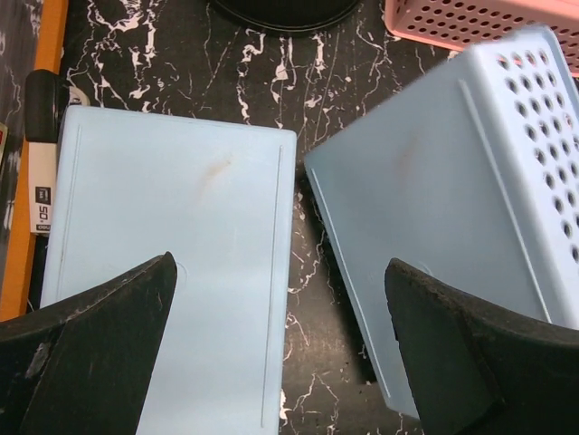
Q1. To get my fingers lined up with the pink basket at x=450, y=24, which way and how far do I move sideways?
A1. right by 0.195 m

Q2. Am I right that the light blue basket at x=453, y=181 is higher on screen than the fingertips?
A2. yes

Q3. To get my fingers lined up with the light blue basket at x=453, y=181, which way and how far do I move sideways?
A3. right by 0.111 m

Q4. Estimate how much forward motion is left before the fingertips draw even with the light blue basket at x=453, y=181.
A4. 0.084 m

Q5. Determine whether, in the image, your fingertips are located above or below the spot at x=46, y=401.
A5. above

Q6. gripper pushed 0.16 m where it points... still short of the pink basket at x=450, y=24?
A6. yes

